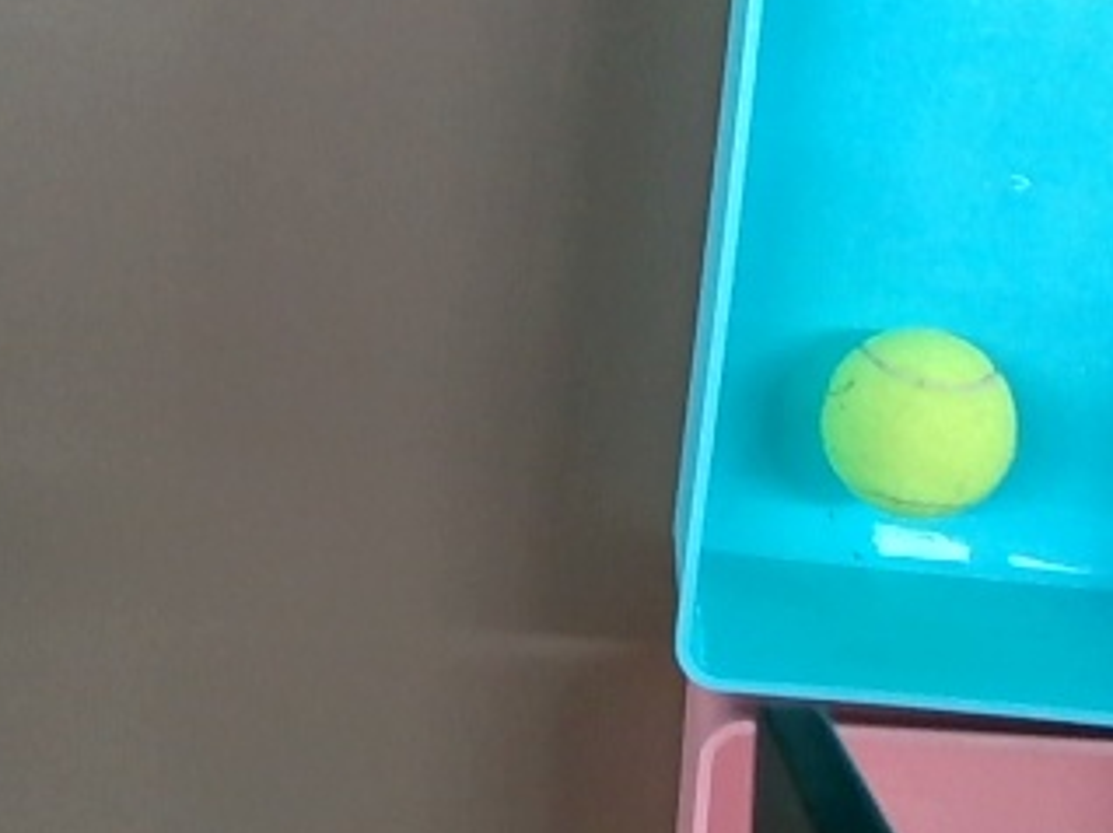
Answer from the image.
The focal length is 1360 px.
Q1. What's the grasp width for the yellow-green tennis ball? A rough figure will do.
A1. About 6 cm.

